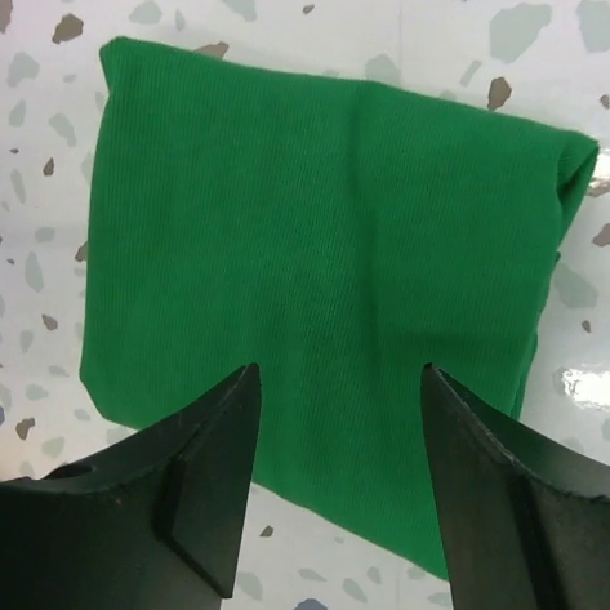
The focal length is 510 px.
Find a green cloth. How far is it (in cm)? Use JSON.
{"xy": [341, 235], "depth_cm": 19.5}
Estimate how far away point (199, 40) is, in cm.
22.5
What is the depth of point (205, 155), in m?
0.20
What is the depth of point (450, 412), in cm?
11.0
